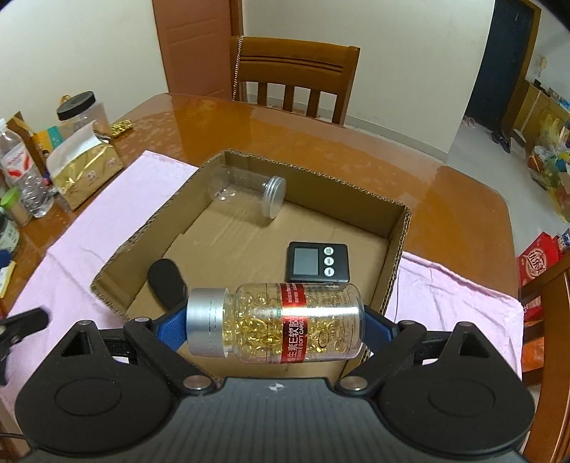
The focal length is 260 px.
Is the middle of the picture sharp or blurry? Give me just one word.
Sharp

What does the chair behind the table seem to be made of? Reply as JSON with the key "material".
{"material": "wood"}

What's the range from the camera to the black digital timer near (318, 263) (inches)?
11 in.

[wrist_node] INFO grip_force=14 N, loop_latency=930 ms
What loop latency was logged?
The logged loop latency was 930 ms.

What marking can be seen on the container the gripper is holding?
It has a red vertical band with pale lettering on it.

